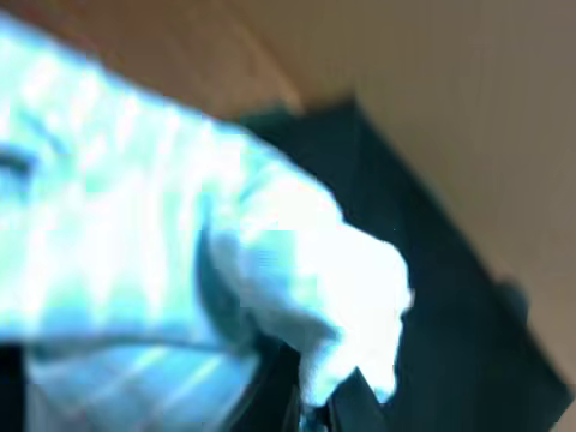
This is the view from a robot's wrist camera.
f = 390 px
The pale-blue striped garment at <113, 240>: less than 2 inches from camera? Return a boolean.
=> False
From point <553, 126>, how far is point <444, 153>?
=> 2.3 inches
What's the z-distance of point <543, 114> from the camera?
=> 7.6 inches
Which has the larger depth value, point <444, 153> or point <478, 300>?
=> Point <444, 153>
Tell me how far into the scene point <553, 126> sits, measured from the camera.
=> 7.6 inches
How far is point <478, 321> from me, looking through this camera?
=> 7.3 inches
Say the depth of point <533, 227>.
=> 8.8 inches
